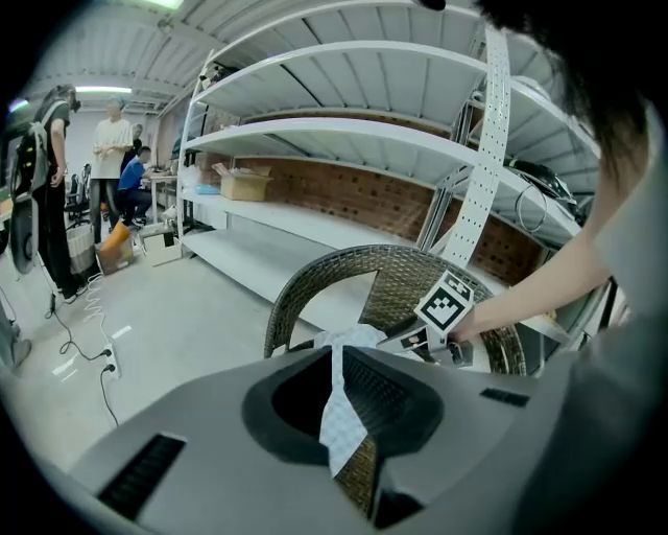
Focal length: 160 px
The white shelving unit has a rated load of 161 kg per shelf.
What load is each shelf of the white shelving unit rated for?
161 kg
Say the depth of the surface at (214, 233). In millimeters, please.
1418
Which is nearer in depth, the surface at (324, 291) or the surface at (429, 173)?
surface at (429, 173)
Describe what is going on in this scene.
A gripper is positioned by a woven chair with a pale cloth hanging in front of it, and a person's arm reaches in from the right toward a device with a black-and-white marker. Large, mostly empty white shelves stand behind the chair. Several people are in the background on the left, some standing and one seated.
The surface at (433, 175) vs the brick wall at (365, 193), which is nearer the lens?
surface at (433, 175)
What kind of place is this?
An indoor workshop or storage area
Is the surface at (329, 240) out past 250 millimetres from the camera?
Yes.
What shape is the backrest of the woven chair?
The chair's backrest is a curved, rounded arch.
